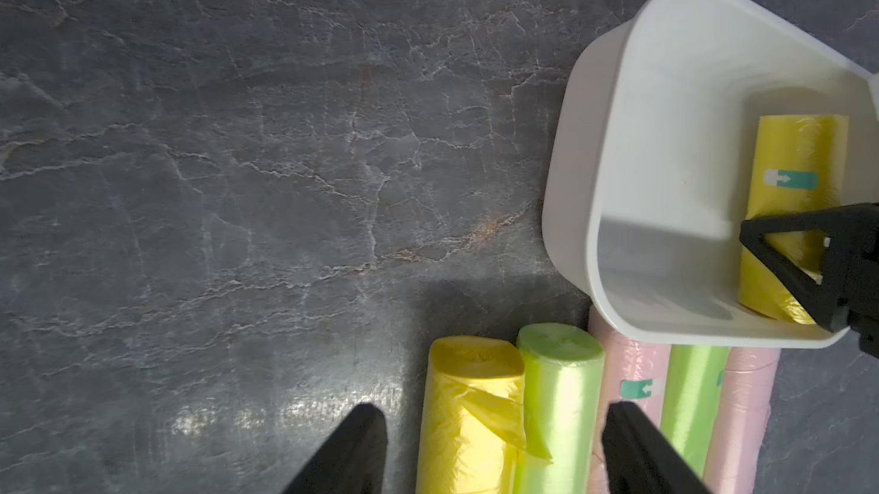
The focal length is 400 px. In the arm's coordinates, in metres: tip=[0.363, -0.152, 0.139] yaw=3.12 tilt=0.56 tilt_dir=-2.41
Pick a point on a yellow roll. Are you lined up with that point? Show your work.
Yellow roll: at (473, 438)
Spot straight below the gripper: (387, 279)
Offset right in the picture ≈ 0.030 m
Offset up in the picture ≈ -0.064 m
Picture right, in the arm's axes = (cos(yaw), sin(yaw)) = (cos(3.12), sin(3.12)) = (-1.000, 0.022)
Picture up, in the arm's axes = (-sin(yaw), cos(yaw)) = (-0.022, -1.000)
Move = offset right * picture right + offset up * picture up = 0.030 * (-1.000, 0.022) + (-0.064) * (-0.022, -1.000) = (-0.029, 0.065) m
New position = tip + move = (0.363, -0.152) + (-0.029, 0.065) = (0.334, -0.087) m
Distance to move = sqrt((-0.029)^2 + 0.065^2) = 0.071 m
Lined up (within 0.02 m)? 0.071 >= 0.02, so no
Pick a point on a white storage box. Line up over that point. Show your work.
White storage box: at (674, 83)
Spot straight below the gripper: (387, 279)
Offset right in the picture ≈ 0.185 m
Offset up in the picture ≈ 0.104 m
Picture right, in the arm's axes = (cos(yaw), sin(yaw)) = (cos(3.12), sin(3.12)) = (-1.000, 0.022)
Picture up, in the arm's axes = (-sin(yaw), cos(yaw)) = (-0.022, -1.000)
Move = offset right * picture right + offset up * picture up = 0.185 * (-1.000, 0.022) + 0.104 * (-0.022, -1.000) = (-0.187, -0.100) m
New position = tip + move = (0.363, -0.152) + (-0.187, -0.100) = (0.176, -0.252) m
Distance to move = sqrt((-0.187)^2 + (-0.100)^2) = 0.212 m
Lined up before the move (within 0.02 m)? 0.212 >= 0.02, so no
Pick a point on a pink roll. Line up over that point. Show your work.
Pink roll: at (750, 372)
Spot straight below the gripper: (387, 279)
Offset right in the picture ≈ 0.234 m
Offset up in the picture ≈ -0.078 m
Picture right, in the arm's axes = (cos(yaw), sin(yaw)) = (cos(3.12), sin(3.12)) = (-1.000, 0.022)
Picture up, in the arm's axes = (-sin(yaw), cos(yaw)) = (-0.022, -1.000)
Move = offset right * picture right + offset up * picture up = 0.234 * (-1.000, 0.022) + (-0.078) * (-0.022, -1.000) = (-0.232, 0.083) m
New position = tip + move = (0.363, -0.152) + (-0.232, 0.083) = (0.131, -0.069) m
Distance to move = sqrt((-0.232)^2 + 0.083^2) = 0.246 m
Lined up before the move (within 0.02 m)? 0.246 >= 0.02, so no
